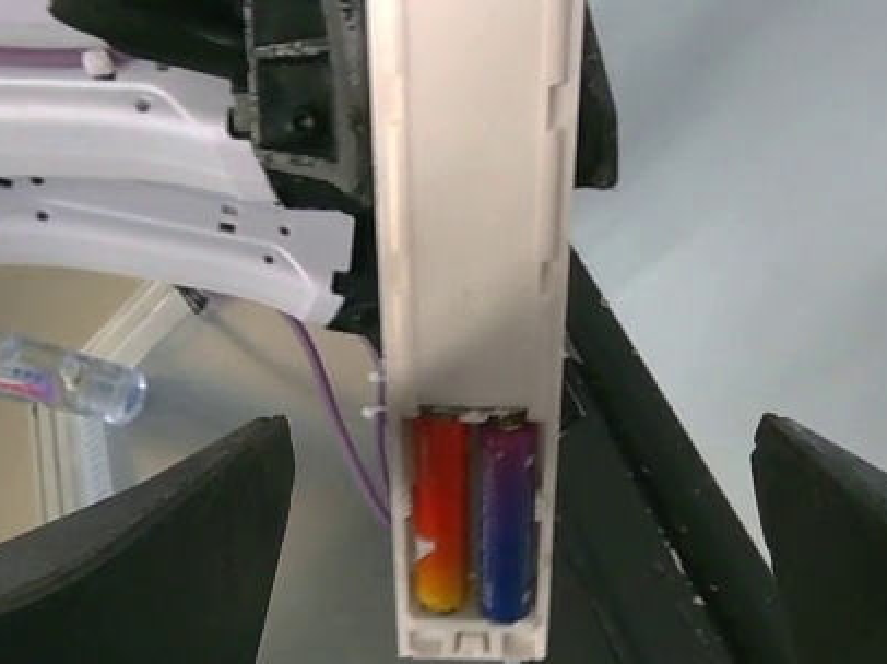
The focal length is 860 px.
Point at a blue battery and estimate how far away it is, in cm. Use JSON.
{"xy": [505, 442], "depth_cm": 14.4}
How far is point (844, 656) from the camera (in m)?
0.10
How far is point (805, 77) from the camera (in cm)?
52.5
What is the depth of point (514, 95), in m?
0.12
